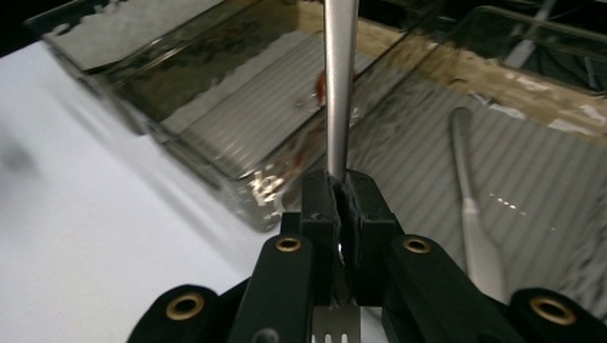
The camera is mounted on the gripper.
<question>How much further from the camera does pixel <99, 165> appear to be than pixel <481, 236>, in millimetres? Number only.</question>
<answer>82</answer>
<question>what is distance of pixel <513, 257> to the camera
Answer in millimetres. Number only.</question>
<answer>213</answer>
<question>How far into the scene is pixel <20, 140>, counting from the camera, in millimetres? Number only.</question>
<answer>337</answer>
<question>Would you say pixel <99, 312> sits under 470 millimeters away from the camera? Reply YES or NO.</question>
<answer>YES</answer>
<question>For this image, determine the depth of pixel <523, 250>. Answer in millimetres. Number only.</question>
<answer>215</answer>
<question>Pixel <102, 322> — depth, in millimetres? Number only.</question>
<answer>215</answer>
<question>Quick check: how far is pixel <99, 165> from pixel <513, 257>, in millimetres? Number only.</question>
<answer>361</answer>
